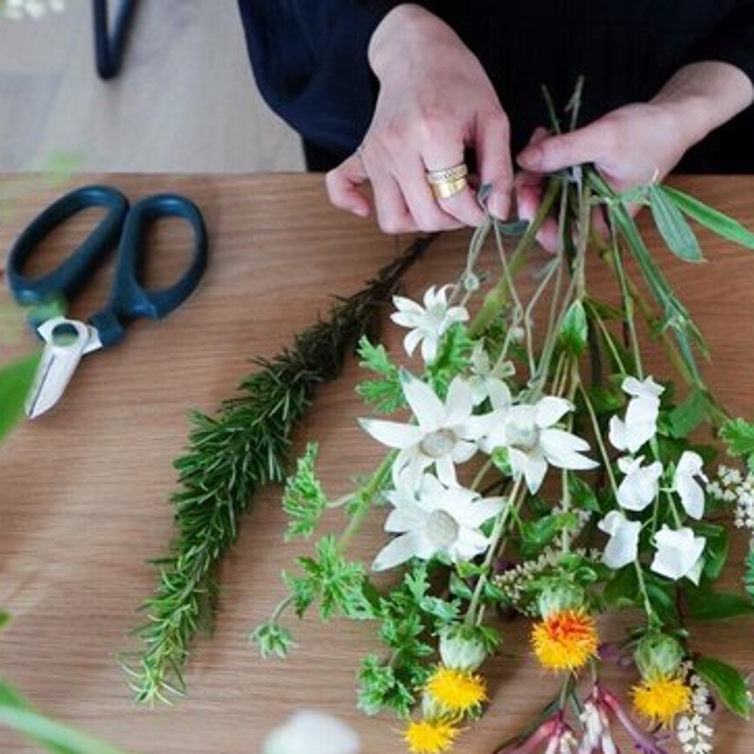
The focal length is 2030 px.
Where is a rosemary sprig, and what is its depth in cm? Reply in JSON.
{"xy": [244, 474], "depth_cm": 118.1}
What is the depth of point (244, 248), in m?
1.31
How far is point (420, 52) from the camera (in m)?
1.36
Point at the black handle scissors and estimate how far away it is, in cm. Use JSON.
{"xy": [79, 273], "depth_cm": 127.4}
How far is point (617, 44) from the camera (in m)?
1.55
